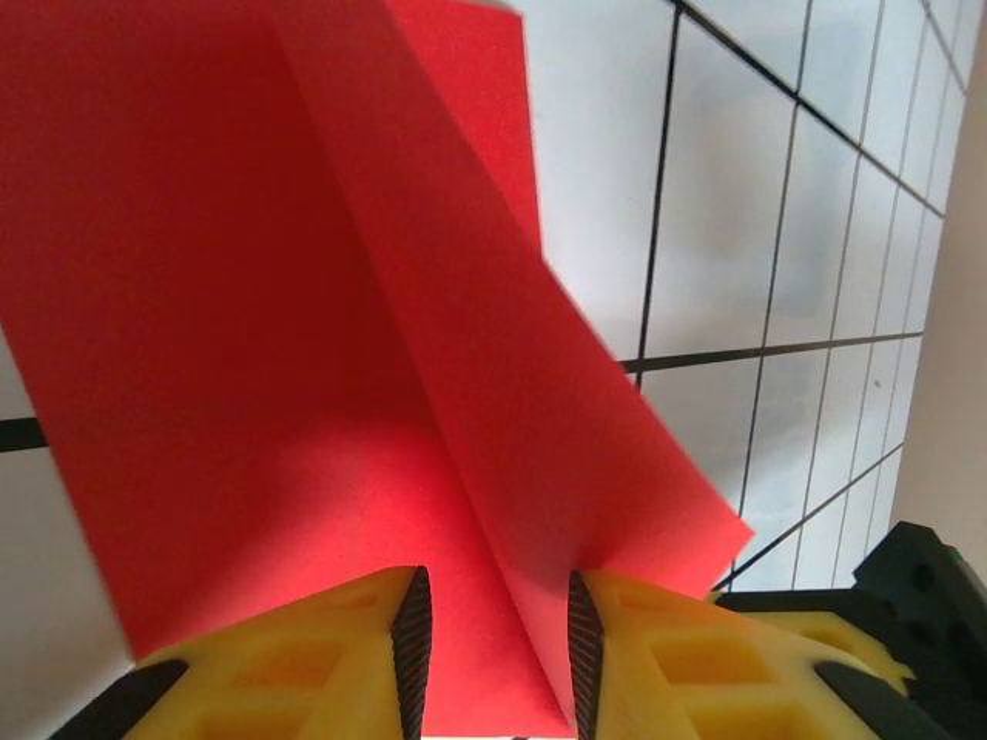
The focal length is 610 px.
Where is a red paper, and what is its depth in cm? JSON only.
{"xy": [310, 366], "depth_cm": 10.1}
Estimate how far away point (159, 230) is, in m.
0.08
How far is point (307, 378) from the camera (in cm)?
10.1
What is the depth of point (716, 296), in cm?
21.1
